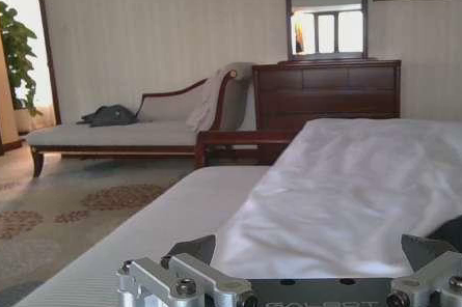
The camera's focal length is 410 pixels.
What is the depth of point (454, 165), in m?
0.97
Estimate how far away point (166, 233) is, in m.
1.10
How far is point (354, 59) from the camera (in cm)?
320.3
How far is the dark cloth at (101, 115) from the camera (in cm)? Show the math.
Real span ≈ 49.9 cm
Edge pixels: (81, 117), (133, 114)
Apparent span = √((133 − 81)² + (117 − 114)²) = 52 px
Depth = focal length × real span ÷ apparent span = 410 × 49.9 ÷ 52 = 393.4 cm
